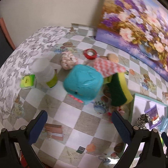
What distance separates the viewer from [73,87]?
0.559 ft

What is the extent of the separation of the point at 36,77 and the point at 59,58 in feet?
0.507

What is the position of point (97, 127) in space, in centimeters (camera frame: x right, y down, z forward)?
(4.4, 13.1, 21.1)

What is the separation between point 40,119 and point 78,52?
0.318 metres

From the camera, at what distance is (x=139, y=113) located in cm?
23.2

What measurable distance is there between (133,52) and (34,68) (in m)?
0.457

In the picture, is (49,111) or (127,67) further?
(127,67)

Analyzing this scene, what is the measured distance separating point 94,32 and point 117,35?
0.145m

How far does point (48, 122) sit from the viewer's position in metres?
0.205

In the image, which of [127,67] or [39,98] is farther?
[127,67]

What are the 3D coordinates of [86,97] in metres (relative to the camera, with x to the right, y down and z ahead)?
(0.006, 0.028, 0.165)

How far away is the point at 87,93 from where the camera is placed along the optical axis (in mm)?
168

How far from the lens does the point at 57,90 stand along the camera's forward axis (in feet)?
0.832

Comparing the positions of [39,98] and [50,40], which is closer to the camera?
[39,98]

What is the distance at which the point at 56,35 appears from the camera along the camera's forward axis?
15.79 inches

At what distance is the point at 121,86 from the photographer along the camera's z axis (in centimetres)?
19.7

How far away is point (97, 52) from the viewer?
1.128 feet
